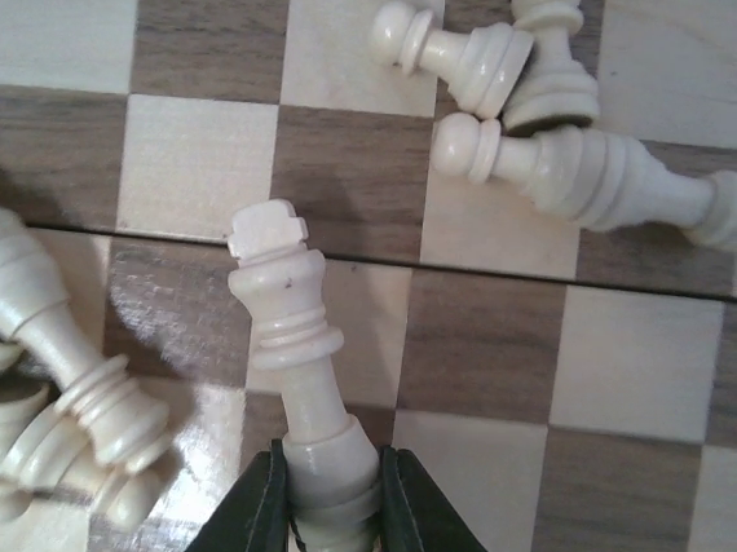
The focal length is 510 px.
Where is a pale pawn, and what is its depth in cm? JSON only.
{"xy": [480, 63], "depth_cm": 8.5}
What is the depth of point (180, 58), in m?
0.10
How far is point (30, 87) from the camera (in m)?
0.10
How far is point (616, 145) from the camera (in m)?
0.08
